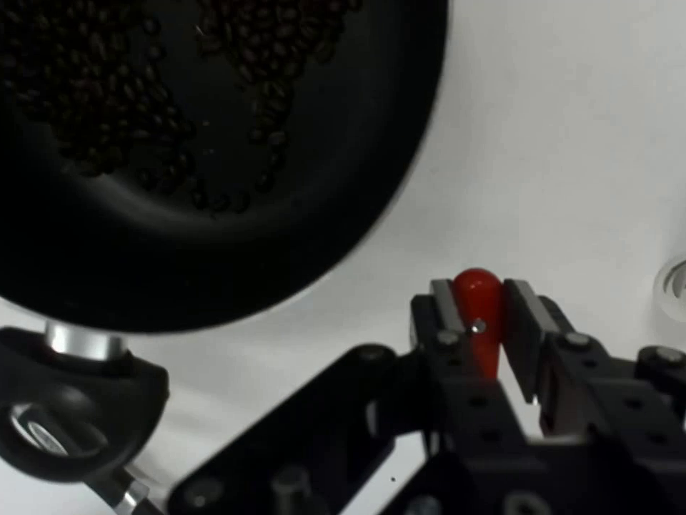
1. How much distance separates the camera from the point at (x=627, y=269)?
30.8 centimetres.
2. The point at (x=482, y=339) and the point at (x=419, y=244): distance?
16.4 centimetres.
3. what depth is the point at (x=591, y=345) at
12.3 centimetres.
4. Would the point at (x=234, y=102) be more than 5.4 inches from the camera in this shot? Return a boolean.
True
